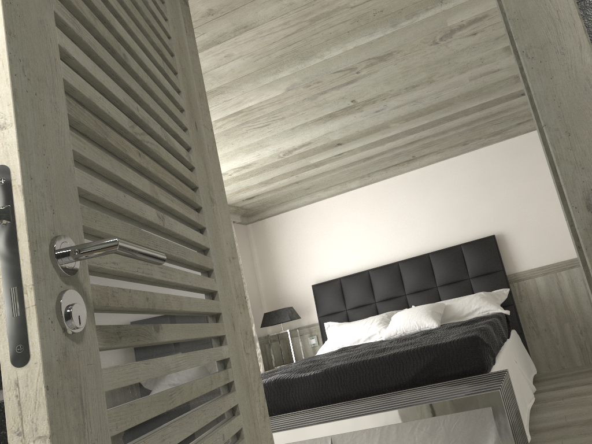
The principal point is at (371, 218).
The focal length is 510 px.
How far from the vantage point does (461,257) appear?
5.96 meters

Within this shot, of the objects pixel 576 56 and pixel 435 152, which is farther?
pixel 435 152

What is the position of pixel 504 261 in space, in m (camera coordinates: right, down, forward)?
(1.55, 0.50, 5.91)

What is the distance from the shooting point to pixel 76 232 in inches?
30.9

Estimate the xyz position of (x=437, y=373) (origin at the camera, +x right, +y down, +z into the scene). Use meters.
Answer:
(0.41, 0.97, 3.16)

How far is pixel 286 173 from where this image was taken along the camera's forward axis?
560 cm

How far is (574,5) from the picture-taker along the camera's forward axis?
1.18m

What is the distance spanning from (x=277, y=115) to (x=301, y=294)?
318 cm

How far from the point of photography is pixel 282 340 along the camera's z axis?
6713 millimetres

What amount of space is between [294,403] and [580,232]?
9.18ft

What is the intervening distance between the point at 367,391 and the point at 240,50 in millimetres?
2300

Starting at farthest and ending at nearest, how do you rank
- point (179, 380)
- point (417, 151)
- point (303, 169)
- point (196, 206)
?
point (417, 151) → point (303, 169) → point (196, 206) → point (179, 380)

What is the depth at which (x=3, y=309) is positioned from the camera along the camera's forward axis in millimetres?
645

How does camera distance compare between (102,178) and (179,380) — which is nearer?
(102,178)

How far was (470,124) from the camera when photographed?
5.48 meters

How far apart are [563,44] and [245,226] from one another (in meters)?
6.29

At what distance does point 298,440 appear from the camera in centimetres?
273

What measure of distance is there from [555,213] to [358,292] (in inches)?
99.1

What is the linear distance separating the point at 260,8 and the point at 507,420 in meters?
2.48

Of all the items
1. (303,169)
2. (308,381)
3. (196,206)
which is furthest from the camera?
(303,169)

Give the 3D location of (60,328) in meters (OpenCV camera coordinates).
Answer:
(-0.42, 0.15, 0.69)

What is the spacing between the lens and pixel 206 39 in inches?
115

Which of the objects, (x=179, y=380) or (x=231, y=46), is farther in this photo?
(x=231, y=46)
